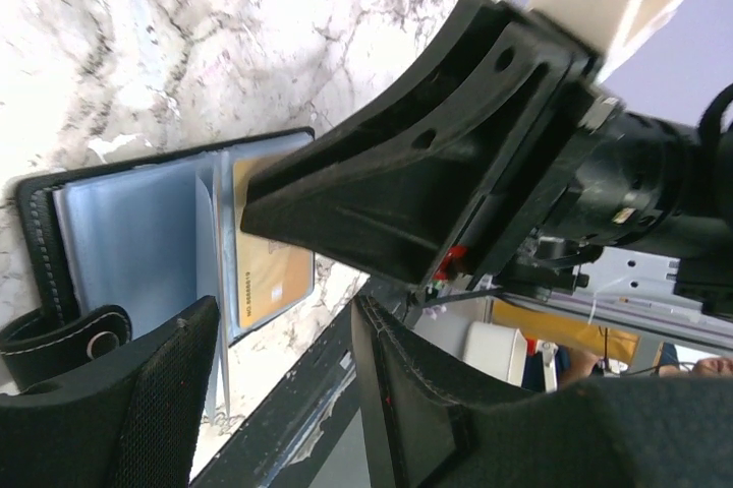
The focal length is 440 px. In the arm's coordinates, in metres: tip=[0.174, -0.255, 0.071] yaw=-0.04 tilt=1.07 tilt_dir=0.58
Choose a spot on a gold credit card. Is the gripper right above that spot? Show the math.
Gold credit card: at (275, 264)
Where the gripper would land: (168, 268)
Offset right in the picture ~ 0.066 m
Offset up in the picture ~ -0.018 m
Picture right, in the arm's axes = (cos(yaw), sin(yaw)) = (cos(-0.04), sin(-0.04)) = (0.999, -0.040)
Picture up, in the arm's axes = (-sin(yaw), cos(yaw)) = (0.040, 0.999)
Move = offset right * picture right + offset up * picture up = 0.066 * (0.999, -0.040) + (-0.018) * (0.040, 0.999) = (0.065, -0.021) m
Goal = tip + move = (0.174, -0.255) + (0.065, -0.021) = (0.239, -0.276) m
Distance to move = sqrt(0.065**2 + (-0.021)**2) = 0.068 m
Lined up (within 0.02 m)? 0.068 >= 0.02, so no
